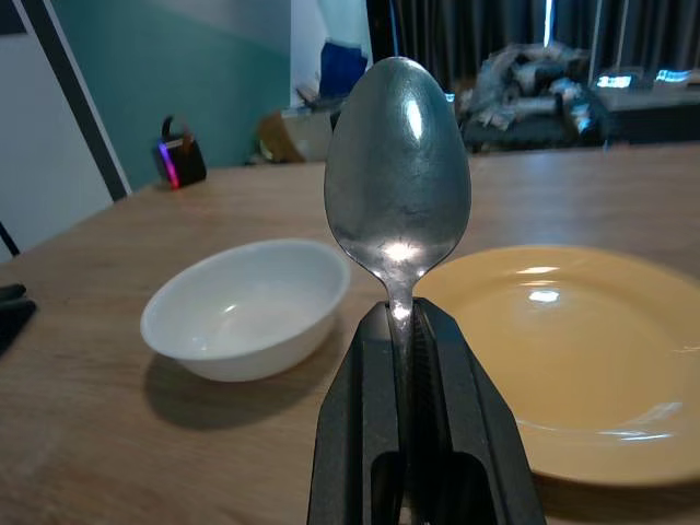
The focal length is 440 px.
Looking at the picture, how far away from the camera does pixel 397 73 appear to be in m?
0.129

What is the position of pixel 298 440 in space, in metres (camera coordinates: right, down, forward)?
(-0.028, 0.101, 0.244)

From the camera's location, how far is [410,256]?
12.2cm

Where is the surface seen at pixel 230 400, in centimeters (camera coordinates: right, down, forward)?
(-7.6, 9.2, 28.1)

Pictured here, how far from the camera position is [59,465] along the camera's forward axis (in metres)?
0.263

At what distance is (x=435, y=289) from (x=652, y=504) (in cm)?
17.2

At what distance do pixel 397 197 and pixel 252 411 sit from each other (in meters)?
0.198

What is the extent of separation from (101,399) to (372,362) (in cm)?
30.0

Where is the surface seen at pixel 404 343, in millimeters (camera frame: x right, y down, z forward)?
(12, 19, 96)

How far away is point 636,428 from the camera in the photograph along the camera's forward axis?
203 millimetres

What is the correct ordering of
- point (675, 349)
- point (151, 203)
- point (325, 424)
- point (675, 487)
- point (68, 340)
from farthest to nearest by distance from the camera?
point (151, 203), point (68, 340), point (675, 349), point (675, 487), point (325, 424)

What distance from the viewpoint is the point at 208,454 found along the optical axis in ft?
0.812

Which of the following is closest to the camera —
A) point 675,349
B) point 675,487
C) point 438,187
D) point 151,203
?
point 438,187

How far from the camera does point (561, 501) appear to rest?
7.40 inches

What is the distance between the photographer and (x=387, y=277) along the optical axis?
12.3 centimetres

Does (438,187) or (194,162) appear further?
(194,162)

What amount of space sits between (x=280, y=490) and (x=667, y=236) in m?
0.353

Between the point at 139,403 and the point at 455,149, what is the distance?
27.4 cm

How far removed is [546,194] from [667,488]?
34.7 cm

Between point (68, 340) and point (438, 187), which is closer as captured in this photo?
point (438, 187)

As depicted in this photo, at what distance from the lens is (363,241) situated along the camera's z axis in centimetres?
12.5

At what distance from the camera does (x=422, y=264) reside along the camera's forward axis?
0.122m

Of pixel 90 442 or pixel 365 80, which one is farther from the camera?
pixel 90 442
